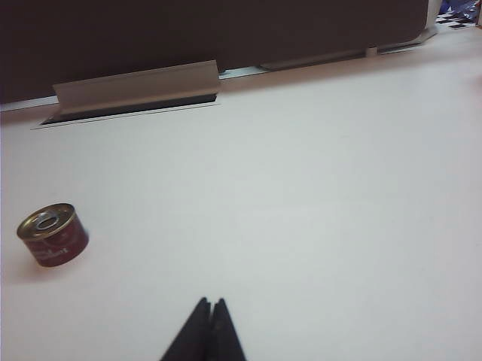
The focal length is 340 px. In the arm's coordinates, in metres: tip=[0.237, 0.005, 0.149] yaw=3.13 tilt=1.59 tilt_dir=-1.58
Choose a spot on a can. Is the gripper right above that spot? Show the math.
Can: pixel (53, 235)
Spot straight below the gripper: below the image
Error right in the image ≈ -0.191 m
Error up in the image ≈ 0.181 m
Image right, in the arm's axes = (cos(yaw), sin(yaw)) = (cos(3.13), sin(3.13)) = (-1.000, 0.012)
Image up, in the arm's axes = (-sin(yaw), cos(yaw)) = (-0.012, -1.000)
Move = error right * image right + error up * image up = -0.191 * (-1.000, 0.012) + 0.181 * (-0.012, -1.000) = (0.189, -0.183) m
Target = tip + move = (0.237, 0.005) + (0.189, -0.183) = (0.426, -0.178) m
Length of the move = sqrt(0.189^2 + (-0.183)^2) = 0.263 m
Lined up (within 0.02 m)? 0.263 >= 0.02, so no
